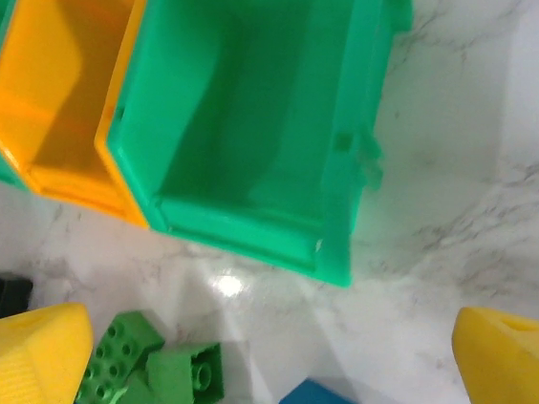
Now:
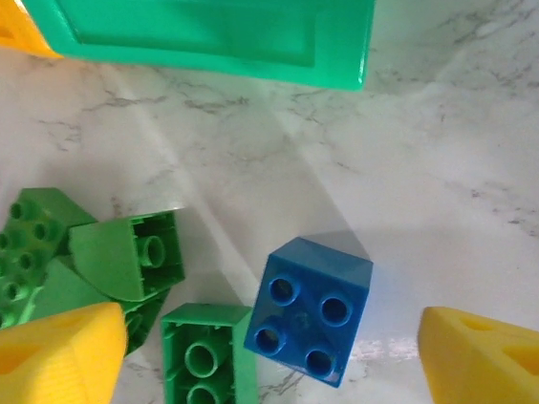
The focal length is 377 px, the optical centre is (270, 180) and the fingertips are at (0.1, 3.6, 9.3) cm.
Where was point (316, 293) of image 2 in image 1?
out of view
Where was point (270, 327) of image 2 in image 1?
out of view
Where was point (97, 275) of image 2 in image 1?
[162, 392]
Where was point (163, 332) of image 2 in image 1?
out of view
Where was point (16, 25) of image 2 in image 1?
[131, 213]
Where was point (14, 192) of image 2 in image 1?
[111, 311]
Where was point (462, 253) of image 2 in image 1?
out of view
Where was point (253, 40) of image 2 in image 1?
[277, 249]
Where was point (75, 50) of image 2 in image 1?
[166, 232]
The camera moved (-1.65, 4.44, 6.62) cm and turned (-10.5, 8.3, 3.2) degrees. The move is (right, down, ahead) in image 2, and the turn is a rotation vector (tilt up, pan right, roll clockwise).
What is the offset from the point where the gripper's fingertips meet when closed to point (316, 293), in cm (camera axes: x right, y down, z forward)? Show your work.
Same point in image 1: out of view, so can't triangulate
Estimated depth ≈ 11.1 cm
Right of the camera = (x − centre x) × depth ÷ focal length = (316 − 270) × 11.1 ÷ 377 = 1.4 cm
Down from the camera = (y − centre y) × depth ÷ focal length = (293 − 180) × 11.1 ÷ 377 = 3.3 cm
From the fingertips = (right, down, depth) − fingertips = (1.4, 3.3, 11.1) − (0.1, 3.6, 9.3) = (1.3, -0.3, 1.8) cm
Between the fingers? no
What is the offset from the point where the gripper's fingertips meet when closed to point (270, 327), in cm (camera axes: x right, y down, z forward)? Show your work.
Same point in image 1: out of view, so can't triangulate
Estimated depth ≈ 11.0 cm
Right of the camera = (x − centre x) × depth ÷ focal length = (270 − 270) × 11.0 ÷ 377 = 0.0 cm
Down from the camera = (y − centre y) × depth ÷ focal length = (327 − 180) × 11.0 ÷ 377 = 4.3 cm
From the fingertips = (right, down, depth) − fingertips = (0.0, 4.3, 11.0) − (0.1, 3.6, 9.3) = (-0.1, 0.7, 1.7) cm
Between the fingers? maybe
